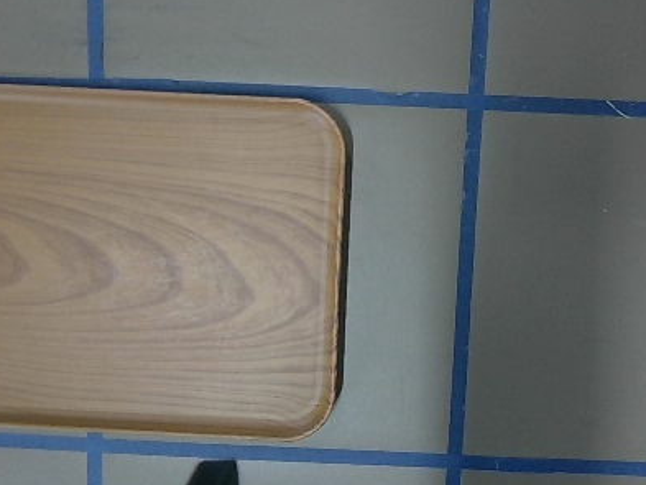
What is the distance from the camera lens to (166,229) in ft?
1.681

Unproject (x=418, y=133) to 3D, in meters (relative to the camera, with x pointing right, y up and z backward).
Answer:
(0.061, 0.070, -0.486)

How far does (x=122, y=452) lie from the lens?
542 millimetres

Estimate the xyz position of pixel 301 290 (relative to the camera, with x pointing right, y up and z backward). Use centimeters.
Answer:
(-1.4, -3.1, -50.9)

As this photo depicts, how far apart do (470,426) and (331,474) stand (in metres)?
0.100

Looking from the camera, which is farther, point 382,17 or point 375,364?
point 375,364

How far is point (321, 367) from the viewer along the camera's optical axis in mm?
515

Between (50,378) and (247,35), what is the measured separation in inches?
10.40

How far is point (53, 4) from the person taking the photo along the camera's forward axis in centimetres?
49.9

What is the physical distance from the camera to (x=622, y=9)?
45.9 cm

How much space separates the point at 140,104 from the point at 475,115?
0.707 ft

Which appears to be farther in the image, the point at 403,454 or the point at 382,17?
the point at 403,454

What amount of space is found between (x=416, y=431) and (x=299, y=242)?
150 millimetres

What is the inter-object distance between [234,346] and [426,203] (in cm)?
15.9

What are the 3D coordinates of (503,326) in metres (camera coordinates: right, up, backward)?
(0.120, -0.056, -0.499)

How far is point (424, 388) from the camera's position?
0.512 m

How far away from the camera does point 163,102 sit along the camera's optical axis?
0.500m

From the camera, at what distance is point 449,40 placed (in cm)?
47.4

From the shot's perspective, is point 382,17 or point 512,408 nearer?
point 382,17

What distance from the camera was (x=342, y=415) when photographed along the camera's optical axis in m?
0.521

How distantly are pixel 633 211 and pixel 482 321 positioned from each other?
12.2cm
